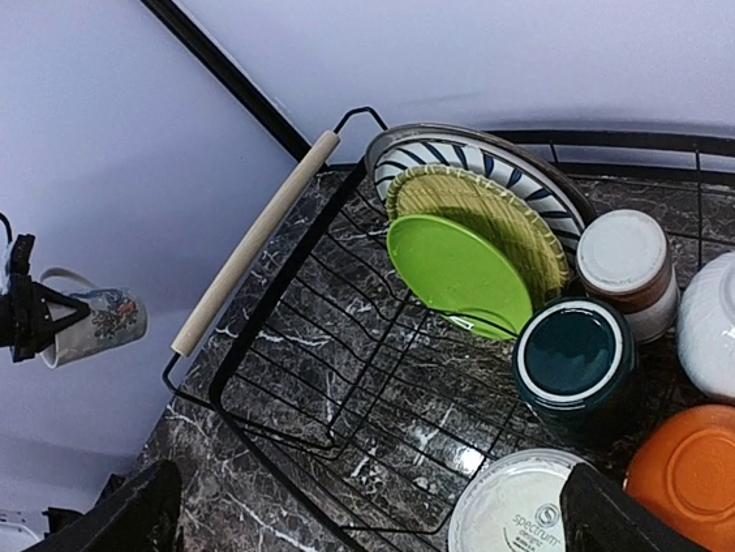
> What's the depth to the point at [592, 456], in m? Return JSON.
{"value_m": 0.301}
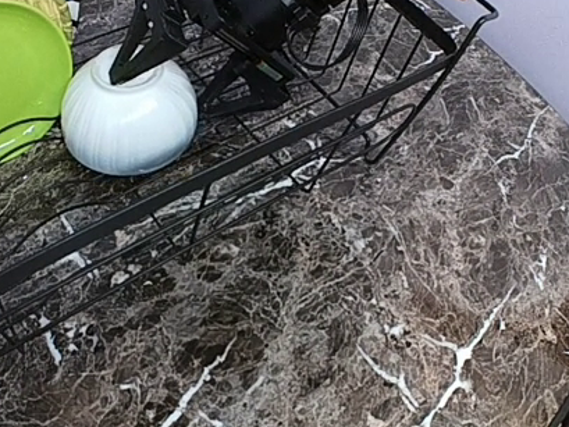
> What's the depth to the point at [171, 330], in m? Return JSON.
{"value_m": 0.335}
